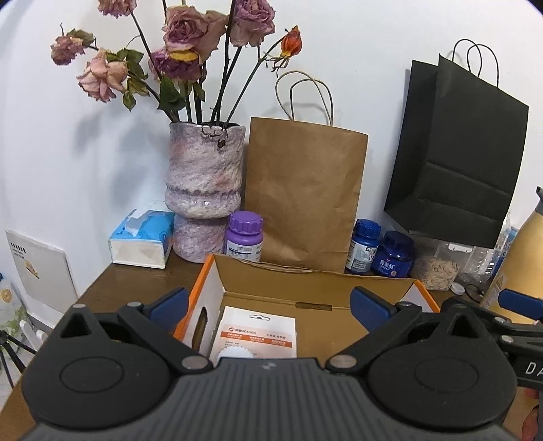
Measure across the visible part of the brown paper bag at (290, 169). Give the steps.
Real size ≈ 19.8 cm
Edge pixels: (247, 163), (361, 179)
Apparent size = √((361 − 247)² + (179 − 163)²) = 115 px
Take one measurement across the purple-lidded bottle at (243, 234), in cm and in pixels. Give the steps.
Real size ≈ 6.1 cm
Edge pixels: (225, 232), (263, 238)
Apparent size = √((263 − 225)² + (238 − 232)²) = 38 px
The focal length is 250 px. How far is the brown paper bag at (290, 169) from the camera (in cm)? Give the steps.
Depth = focal length × real size ÷ apparent size = 250 × 19.8 ÷ 115 = 43.0 cm
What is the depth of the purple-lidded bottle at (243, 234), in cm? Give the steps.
Depth = focal length × real size ÷ apparent size = 250 × 6.1 ÷ 38 = 40.1 cm
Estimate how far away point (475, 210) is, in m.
0.36
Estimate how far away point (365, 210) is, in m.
0.50
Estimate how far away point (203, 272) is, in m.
0.30
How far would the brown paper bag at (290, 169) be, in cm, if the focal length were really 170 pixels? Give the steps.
Depth = focal length × real size ÷ apparent size = 170 × 19.8 ÷ 115 = 29.3 cm
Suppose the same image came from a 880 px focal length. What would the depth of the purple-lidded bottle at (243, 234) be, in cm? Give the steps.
Depth = focal length × real size ÷ apparent size = 880 × 6.1 ÷ 38 = 141.3 cm
